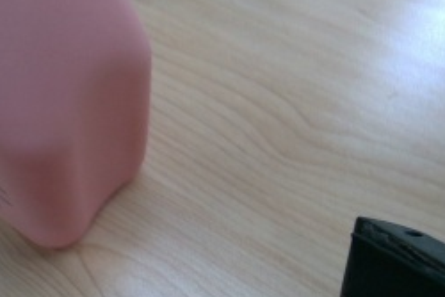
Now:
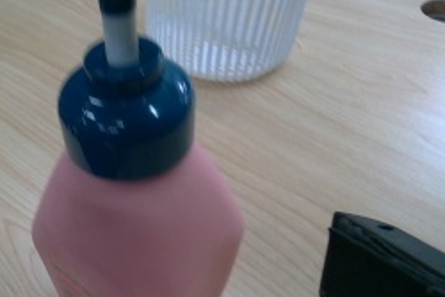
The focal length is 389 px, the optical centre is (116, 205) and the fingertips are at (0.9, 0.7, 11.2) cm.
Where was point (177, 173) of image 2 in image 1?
out of view
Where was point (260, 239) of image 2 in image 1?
[188, 114]
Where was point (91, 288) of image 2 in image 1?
out of view
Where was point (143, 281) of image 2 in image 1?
[10, 92]
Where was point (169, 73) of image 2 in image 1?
out of view
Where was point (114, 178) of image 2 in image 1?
out of view
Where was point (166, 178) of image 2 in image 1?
out of view
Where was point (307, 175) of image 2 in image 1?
[240, 51]
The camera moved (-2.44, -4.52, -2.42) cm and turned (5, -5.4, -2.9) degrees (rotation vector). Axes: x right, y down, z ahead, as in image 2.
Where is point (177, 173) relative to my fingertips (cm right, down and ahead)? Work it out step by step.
Same point in image 1: out of view, so can't triangulate
Estimated depth ≈ 11.0 cm
Right of the camera = (x - centre x) · depth / focal length = (177 - 116) · 11.0 / 389 = 1.7 cm
Down from the camera = (y - centre y) · depth / focal length = (173 - 205) · 11.0 / 389 = -0.9 cm
Offset = (right, down, depth) - fingertips = (1.7, -0.9, 11.0) - (0.9, 0.7, 11.2) = (0.8, -1.6, -0.2) cm
Between the fingers? maybe
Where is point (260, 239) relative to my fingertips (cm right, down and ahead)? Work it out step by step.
Same point in image 1: (188, 114)
Lens distortion: small
Without the rotation = (188, 114) rotated by (-5, 5.4, 2.9) degrees = (229, 152)
Disparity in y = 152 - 239 = -87 px
Pixels from centre = 152 - 205 = -53 px
Depth = (focal length · move down - pixels from centre · move ahead) / disparity = (389 · (-4.52) - (-53) · (-2.42)) / (-87) = (-1758.28 - 128.26) / (-87) = -1886.54 / (-87) = 21.7 cm
Right of the camera = (x - centre x) · depth / focal length = (260 - 116) · 21.7 / 389 = 8.0 cm
Down from the camera = (y - centre y) · depth / focal length = (239 - 205) · 21.7 / 389 = 1.9 cm
Offset = (right, down, depth) - fingertips = (8.0, 1.9, 21.7) - (0.9, 0.7, 11.2) = (7.1, 1.2, 10.5) cm
Between the fingers? no
